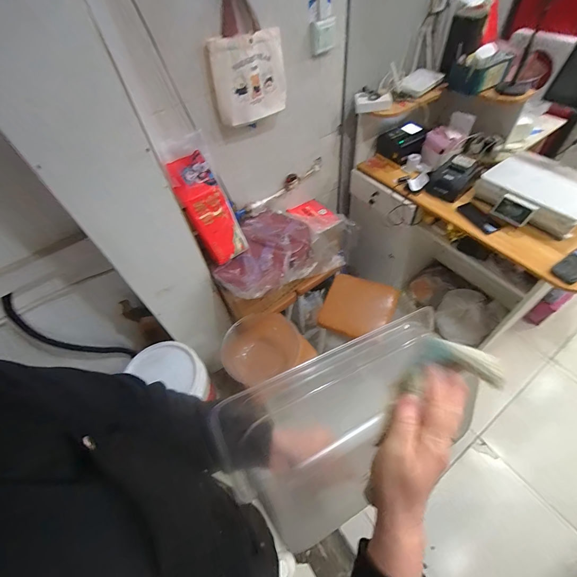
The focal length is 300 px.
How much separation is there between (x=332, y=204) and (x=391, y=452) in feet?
4.706

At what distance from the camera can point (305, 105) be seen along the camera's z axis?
117.8 cm

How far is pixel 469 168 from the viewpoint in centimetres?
115.4

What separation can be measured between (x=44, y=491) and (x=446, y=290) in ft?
5.771

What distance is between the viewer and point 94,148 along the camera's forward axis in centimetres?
68.6

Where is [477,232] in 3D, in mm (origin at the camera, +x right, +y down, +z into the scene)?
(672, -201, 1083)

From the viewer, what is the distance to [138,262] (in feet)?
3.327

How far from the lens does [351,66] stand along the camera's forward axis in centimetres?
116.1

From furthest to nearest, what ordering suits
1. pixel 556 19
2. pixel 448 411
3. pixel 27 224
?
pixel 556 19
pixel 27 224
pixel 448 411

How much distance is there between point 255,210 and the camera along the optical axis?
4.170 feet

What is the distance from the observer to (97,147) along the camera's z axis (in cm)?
68.4

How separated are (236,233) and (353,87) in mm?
768

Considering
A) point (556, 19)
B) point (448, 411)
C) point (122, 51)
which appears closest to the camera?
point (448, 411)

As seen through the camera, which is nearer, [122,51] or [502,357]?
[122,51]

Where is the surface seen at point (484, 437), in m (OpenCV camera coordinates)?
(0.880, 0.666, 1.361)

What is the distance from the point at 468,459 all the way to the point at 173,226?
1511mm

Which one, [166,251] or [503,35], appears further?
[503,35]

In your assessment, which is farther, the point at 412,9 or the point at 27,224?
the point at 412,9

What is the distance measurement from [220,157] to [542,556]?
1.813 m

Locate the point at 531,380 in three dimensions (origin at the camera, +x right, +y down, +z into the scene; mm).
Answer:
(1190, 451, 1490)

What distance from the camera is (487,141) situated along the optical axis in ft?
4.183

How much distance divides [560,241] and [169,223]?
1.290 m

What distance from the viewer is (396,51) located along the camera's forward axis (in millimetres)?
1169
